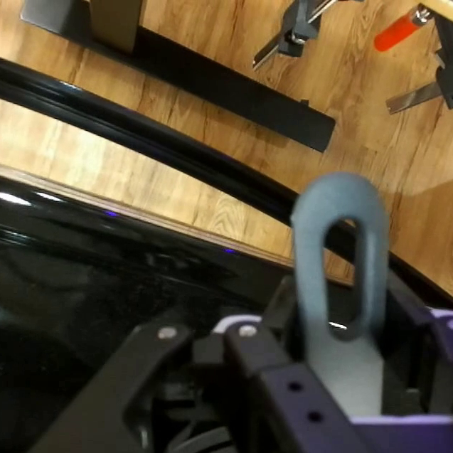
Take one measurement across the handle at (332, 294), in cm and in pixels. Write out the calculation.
Actual size ≈ 2.7 cm
Edge pixels: (296, 294), (386, 294)
Size in pixels = 386 - 296 = 90 px
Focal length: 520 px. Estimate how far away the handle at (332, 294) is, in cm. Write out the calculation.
Depth = focal length * actual size / size in pixels = 520 * 2.7 / 90 = 15.6 cm
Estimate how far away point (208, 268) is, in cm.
27.2
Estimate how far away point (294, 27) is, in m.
0.447
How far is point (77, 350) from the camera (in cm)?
26.1
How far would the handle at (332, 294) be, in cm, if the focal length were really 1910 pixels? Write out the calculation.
Depth = focal length * actual size / size in pixels = 1910 * 2.7 / 90 = 57.3 cm
